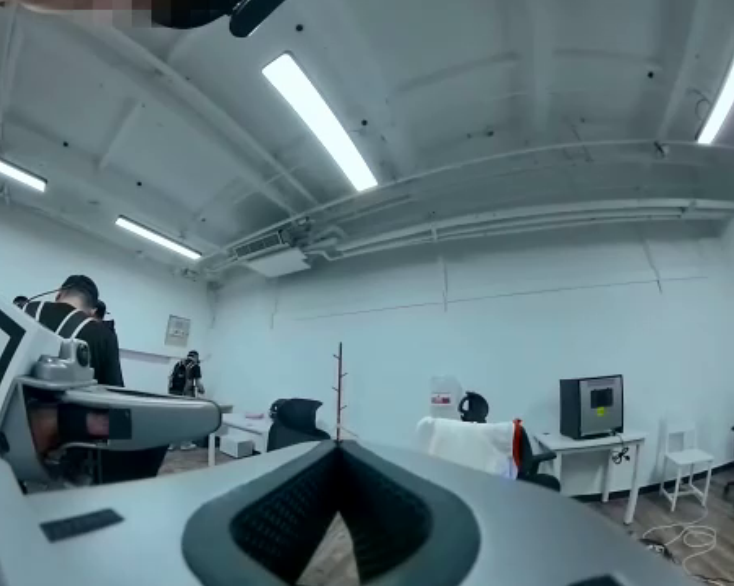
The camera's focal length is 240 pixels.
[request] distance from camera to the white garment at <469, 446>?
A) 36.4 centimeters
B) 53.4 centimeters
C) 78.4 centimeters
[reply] B
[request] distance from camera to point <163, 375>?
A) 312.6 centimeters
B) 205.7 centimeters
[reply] A
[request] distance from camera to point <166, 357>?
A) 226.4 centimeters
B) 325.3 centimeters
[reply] B
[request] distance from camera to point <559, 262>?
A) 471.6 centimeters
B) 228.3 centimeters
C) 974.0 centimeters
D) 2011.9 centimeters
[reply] B
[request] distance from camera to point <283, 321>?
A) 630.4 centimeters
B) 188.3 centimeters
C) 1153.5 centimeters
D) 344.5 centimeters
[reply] D
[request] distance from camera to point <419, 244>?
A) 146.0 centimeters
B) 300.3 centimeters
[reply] B
